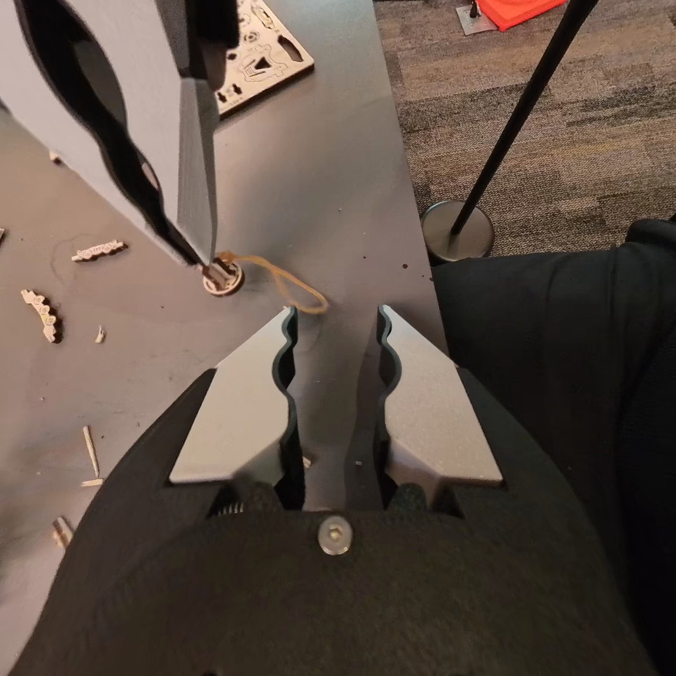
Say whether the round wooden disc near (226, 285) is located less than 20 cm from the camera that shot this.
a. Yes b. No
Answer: a
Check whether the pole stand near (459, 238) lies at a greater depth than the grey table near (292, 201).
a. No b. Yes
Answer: b
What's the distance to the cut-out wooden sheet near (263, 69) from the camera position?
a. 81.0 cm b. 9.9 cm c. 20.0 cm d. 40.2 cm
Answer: c
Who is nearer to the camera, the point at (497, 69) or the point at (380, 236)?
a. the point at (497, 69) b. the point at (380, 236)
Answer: b
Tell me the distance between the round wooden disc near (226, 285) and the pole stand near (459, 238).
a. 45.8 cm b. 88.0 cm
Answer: b
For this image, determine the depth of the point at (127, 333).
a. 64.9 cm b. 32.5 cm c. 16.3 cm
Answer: c
